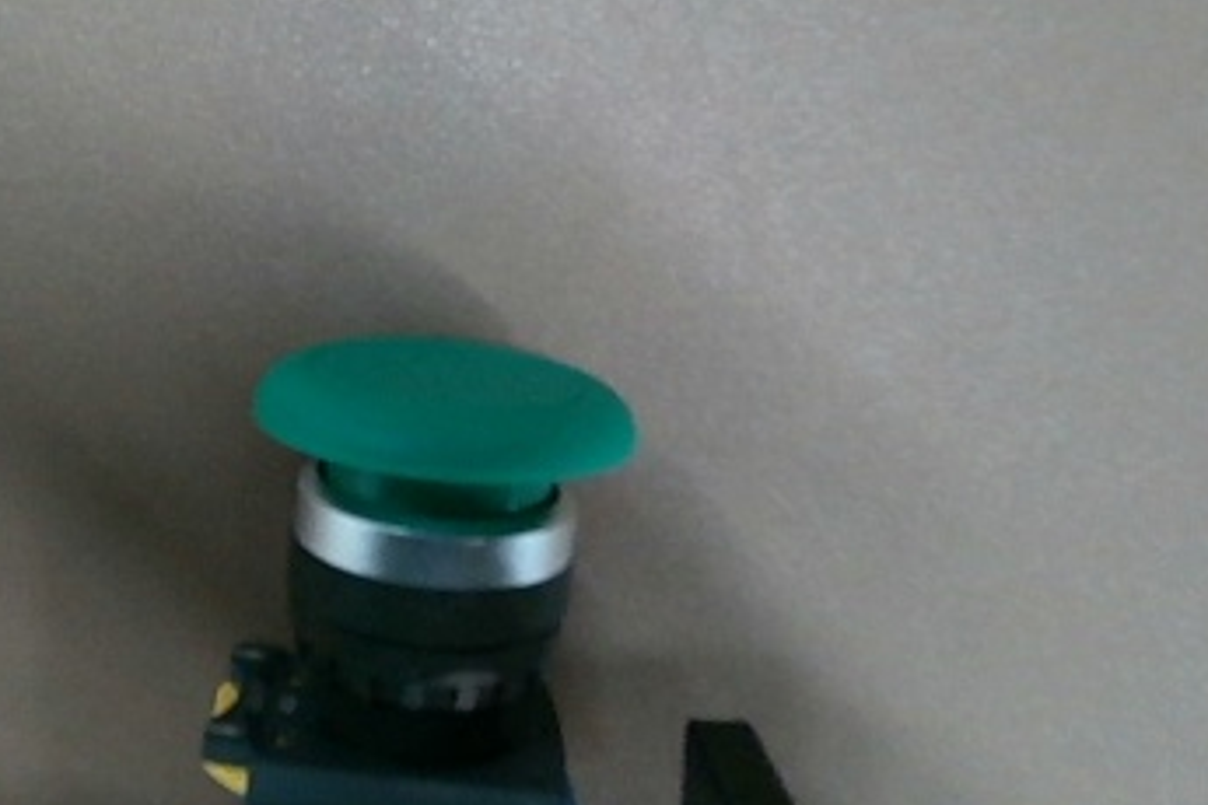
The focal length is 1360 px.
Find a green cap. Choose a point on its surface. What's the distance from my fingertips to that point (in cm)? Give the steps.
Where the fingertips would meet: pixel (318, 761), depth ≈ 16.4 cm
Green cap: pixel (456, 435), depth ≈ 13.2 cm
Forward = object depth - fingertip depth = 13.2 - 16.4 = -3.2 cm
Right of the fingertips ≈ 1.6 cm
Down from the fingertips ≈ -4.3 cm
Distance = √(forward² + right² + down²) = √((-3.2)² + 1.6² + (-4.3)²) = 5.6 cm
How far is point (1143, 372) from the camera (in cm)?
15.7
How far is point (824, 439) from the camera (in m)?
0.158
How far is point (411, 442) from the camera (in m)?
0.131
